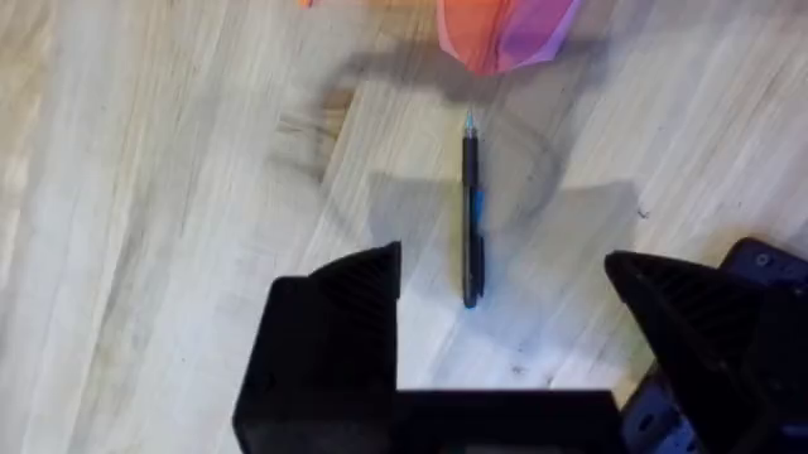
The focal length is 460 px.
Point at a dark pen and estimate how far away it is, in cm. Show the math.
Pixel: (472, 194)
Endpoints: (473, 117), (473, 307)
Span in pixels = 307 − 117 = 190 px
Physical span ≈ 13.9 cm
Depth = focal length × physical span ÷ span in pixels = 460 × 13.9 ÷ 190 = 33.7 cm
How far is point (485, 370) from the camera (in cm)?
37.0
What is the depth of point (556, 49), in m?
0.298
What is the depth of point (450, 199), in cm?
33.8
